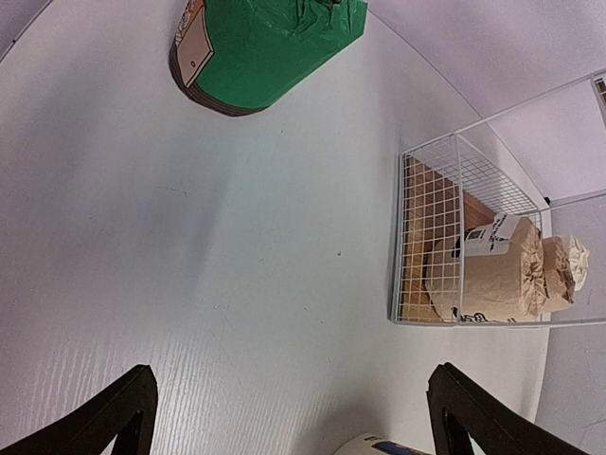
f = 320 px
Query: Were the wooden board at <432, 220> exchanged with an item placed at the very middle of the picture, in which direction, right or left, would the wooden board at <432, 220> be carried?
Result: left
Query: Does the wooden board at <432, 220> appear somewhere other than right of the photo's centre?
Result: no
